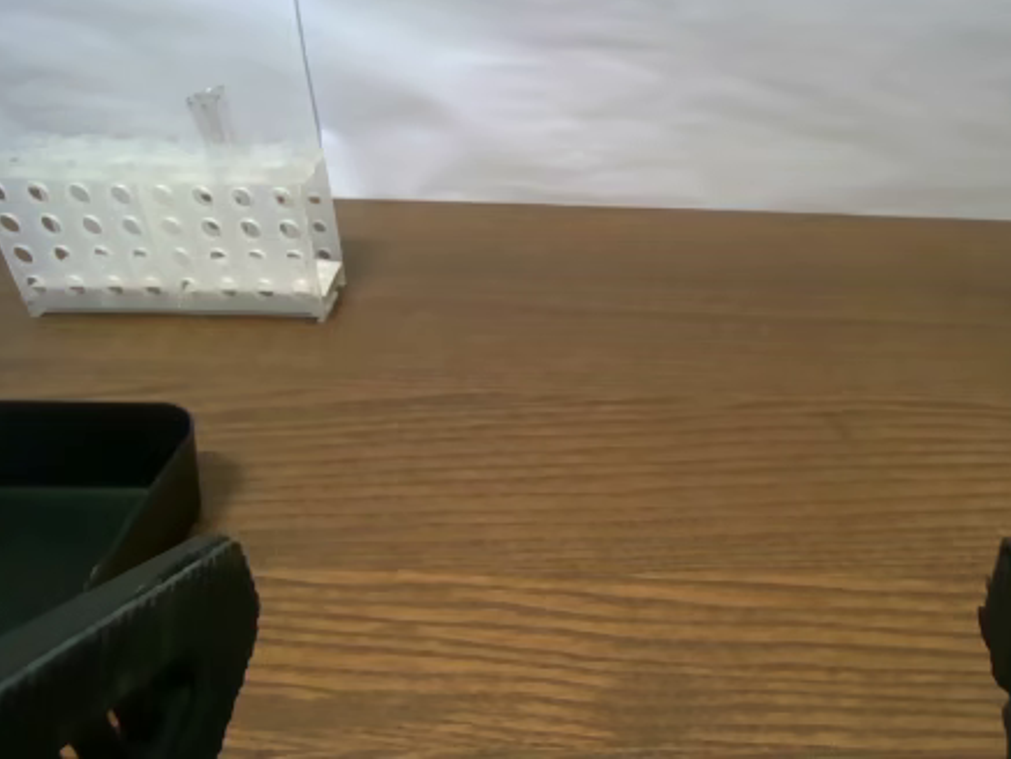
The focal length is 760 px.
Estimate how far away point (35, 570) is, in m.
0.297
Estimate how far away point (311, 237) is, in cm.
44.0
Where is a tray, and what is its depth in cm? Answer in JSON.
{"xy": [35, 491], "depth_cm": 33.2}
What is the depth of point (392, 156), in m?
0.602
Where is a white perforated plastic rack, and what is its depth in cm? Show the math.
Position in the image: (144, 225)
Opposite edges: (154, 310), (157, 142)
Span in the image = √((157 − 154)² + (310 − 142)²) = 168 px
Physical span ≈ 10.0 cm
Depth = focal length × physical span / span in the image = 760 × 10.0 / 168 = 45.2 cm
